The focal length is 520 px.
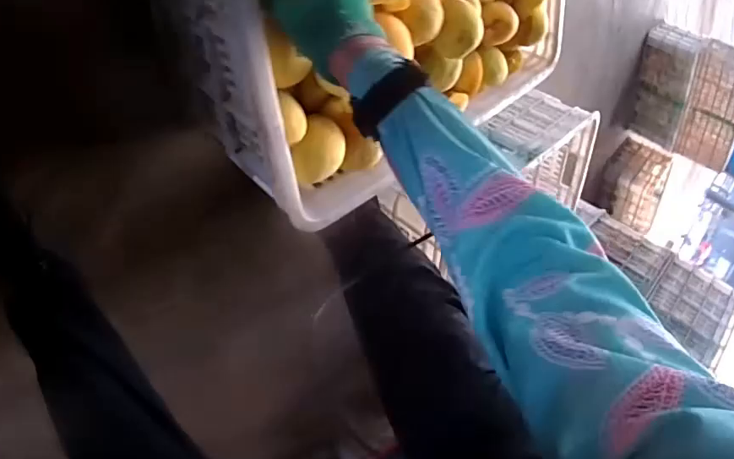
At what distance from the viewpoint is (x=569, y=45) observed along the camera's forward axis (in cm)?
163.0

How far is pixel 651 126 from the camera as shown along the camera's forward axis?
7.013 ft

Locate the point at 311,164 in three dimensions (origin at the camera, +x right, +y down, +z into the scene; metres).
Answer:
(-0.057, -0.067, 0.526)

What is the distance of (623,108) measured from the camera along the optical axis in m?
1.998

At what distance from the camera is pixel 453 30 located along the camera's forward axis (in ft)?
1.786

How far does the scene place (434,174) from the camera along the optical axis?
32.5 cm

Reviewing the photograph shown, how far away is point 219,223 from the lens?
0.833 m

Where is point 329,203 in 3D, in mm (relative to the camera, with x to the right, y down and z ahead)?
(-42, -30, 587)

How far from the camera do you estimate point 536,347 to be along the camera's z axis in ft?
0.832

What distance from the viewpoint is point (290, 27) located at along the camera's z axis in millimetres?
374

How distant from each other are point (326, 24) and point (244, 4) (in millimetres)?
70

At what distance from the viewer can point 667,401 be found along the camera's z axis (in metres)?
0.198

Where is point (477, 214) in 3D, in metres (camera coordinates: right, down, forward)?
(0.066, -0.008, 0.308)
